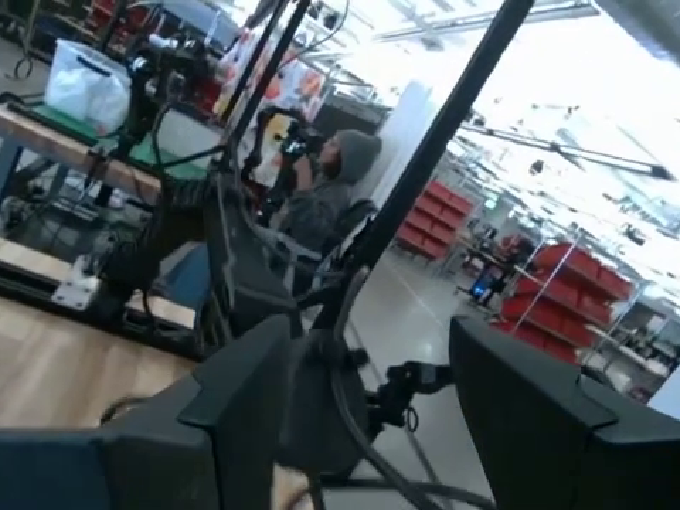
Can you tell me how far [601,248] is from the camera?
5053 mm

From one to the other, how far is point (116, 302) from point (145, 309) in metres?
0.058

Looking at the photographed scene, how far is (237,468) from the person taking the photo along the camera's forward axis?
6.6 centimetres

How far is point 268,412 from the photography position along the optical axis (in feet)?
0.272

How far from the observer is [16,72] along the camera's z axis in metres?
4.681

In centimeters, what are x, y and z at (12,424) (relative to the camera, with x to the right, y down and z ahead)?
(-37.7, 19.5, 51.6)

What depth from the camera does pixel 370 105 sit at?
5.061 metres

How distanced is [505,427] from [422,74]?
5611 millimetres

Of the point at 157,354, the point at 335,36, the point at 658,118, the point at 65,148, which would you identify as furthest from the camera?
the point at 335,36

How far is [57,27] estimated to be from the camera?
15.088 ft

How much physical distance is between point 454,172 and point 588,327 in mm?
2304

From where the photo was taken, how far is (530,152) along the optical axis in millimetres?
5419

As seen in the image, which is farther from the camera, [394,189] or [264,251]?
[394,189]

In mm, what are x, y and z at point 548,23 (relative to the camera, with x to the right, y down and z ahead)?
(1929, -2141, 4252)

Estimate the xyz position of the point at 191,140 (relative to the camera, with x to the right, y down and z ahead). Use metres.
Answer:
(-0.707, -0.543, 2.180)

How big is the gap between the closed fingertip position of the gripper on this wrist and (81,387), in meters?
0.648

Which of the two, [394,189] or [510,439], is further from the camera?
[394,189]

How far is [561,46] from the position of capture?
4.390m

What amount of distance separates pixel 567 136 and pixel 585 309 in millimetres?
1998

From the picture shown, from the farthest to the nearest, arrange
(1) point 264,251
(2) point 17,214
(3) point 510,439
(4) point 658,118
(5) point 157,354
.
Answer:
(4) point 658,118 > (2) point 17,214 > (5) point 157,354 > (1) point 264,251 > (3) point 510,439

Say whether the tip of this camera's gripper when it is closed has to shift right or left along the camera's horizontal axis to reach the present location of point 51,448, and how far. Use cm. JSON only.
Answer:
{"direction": "left", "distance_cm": 3.1}

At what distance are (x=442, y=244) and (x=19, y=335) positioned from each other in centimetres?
534.2

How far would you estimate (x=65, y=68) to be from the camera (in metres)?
1.816

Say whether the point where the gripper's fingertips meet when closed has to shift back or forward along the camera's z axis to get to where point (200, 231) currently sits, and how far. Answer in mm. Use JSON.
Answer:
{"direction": "forward", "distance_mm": 464}

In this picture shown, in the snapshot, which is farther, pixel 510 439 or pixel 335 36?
pixel 335 36

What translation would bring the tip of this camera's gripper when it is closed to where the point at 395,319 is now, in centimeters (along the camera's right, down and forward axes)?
(55.5, 63.3, 455.1)
